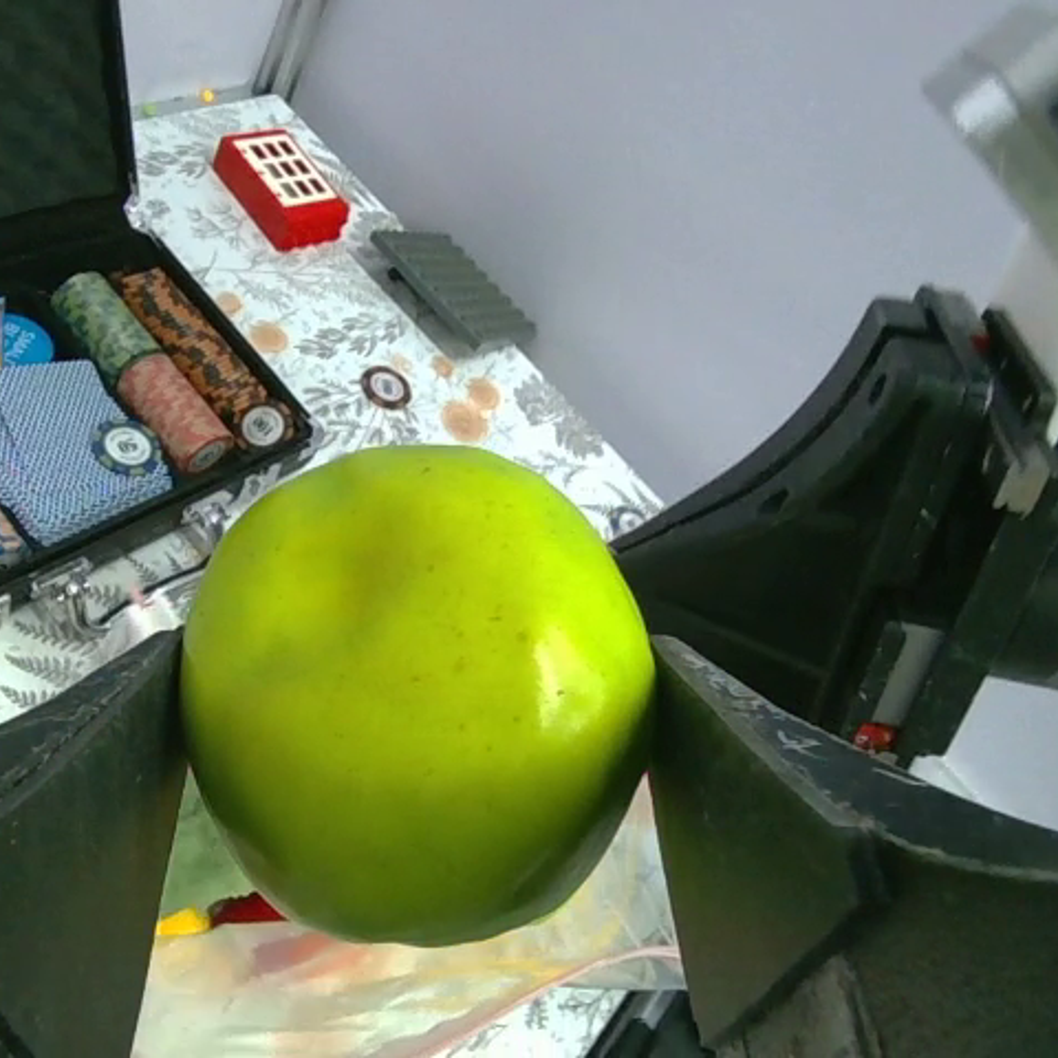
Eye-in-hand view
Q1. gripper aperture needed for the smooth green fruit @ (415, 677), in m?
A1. 0.062 metres

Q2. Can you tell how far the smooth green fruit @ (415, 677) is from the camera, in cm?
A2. 11.3 centimetres

